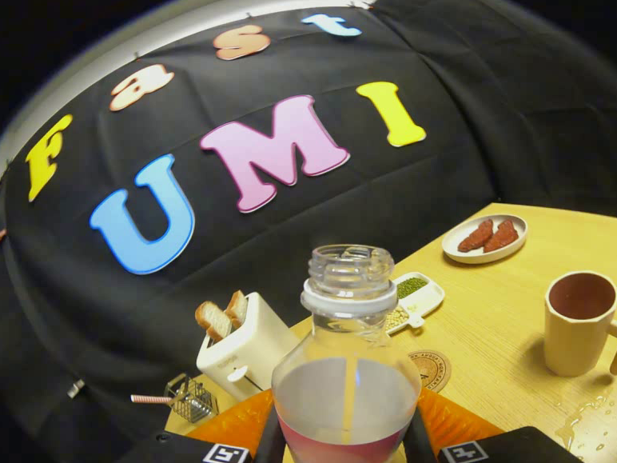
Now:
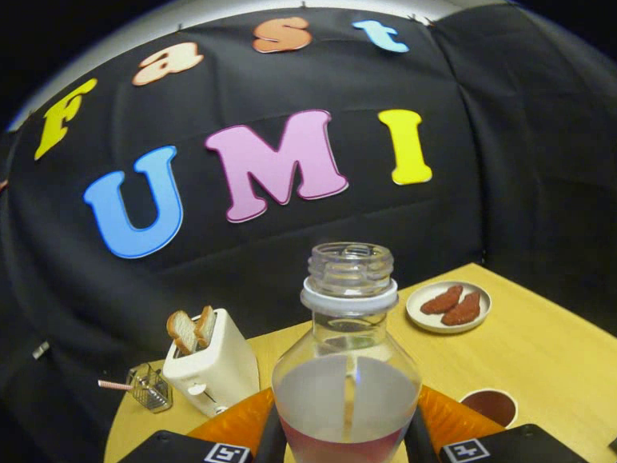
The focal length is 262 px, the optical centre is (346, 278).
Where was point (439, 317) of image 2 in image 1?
[480, 250]
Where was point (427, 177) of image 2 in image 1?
[422, 135]
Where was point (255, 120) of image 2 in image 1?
[242, 115]
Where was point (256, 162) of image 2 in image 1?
[255, 151]
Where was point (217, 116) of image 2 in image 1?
[205, 119]
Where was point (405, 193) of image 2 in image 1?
[406, 154]
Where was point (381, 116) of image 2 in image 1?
[359, 90]
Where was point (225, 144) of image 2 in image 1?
[220, 141]
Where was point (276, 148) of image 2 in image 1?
[270, 135]
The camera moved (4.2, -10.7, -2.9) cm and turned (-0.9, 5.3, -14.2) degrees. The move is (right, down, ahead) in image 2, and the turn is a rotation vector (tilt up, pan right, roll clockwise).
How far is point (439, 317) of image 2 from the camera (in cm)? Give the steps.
In image 1: (480, 250)
Lens distortion: too large to triangulate
Depth by eye ≈ 55.7 cm
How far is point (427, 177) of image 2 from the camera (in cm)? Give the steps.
In image 1: (422, 135)
Lens distortion: too large to triangulate
Depth by eye ≈ 80.5 cm
